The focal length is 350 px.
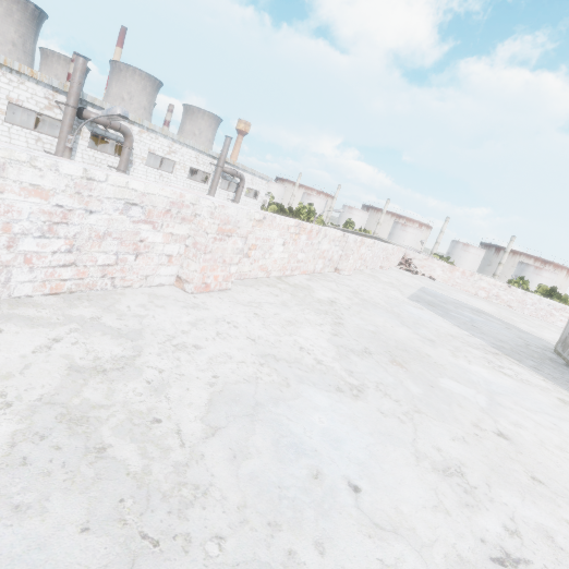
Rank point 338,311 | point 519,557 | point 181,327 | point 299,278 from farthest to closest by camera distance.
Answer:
point 299,278
point 338,311
point 181,327
point 519,557

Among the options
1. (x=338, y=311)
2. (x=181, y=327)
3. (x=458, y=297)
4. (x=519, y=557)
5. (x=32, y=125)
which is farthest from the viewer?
(x=32, y=125)

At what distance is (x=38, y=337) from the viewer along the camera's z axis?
1.66 m

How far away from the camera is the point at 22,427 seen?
1.18 metres

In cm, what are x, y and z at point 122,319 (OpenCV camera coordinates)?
(-99, 21, 212)

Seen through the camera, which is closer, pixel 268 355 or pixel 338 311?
pixel 268 355

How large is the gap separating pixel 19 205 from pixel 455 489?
254 cm

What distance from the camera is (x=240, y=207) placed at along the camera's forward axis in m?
3.33

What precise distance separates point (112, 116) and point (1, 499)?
12.3 meters

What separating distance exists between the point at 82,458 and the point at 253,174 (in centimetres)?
3780

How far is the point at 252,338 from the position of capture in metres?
2.53

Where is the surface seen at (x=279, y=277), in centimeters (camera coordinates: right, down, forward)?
(-7, -11, 481)

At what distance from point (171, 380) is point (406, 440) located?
1.28m

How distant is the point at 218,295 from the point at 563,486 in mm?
2629

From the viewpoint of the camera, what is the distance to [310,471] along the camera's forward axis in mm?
1478

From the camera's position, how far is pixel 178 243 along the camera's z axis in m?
2.85

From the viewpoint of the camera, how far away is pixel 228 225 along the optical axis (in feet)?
9.86

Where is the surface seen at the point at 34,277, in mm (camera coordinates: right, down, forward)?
(-1435, -44, 1955)

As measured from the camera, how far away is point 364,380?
2.52 metres

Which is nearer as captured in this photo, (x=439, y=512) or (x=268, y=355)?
(x=439, y=512)

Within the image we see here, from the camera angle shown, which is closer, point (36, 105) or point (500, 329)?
point (500, 329)

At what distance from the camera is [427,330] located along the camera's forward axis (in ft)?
15.7

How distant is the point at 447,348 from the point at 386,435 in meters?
2.68
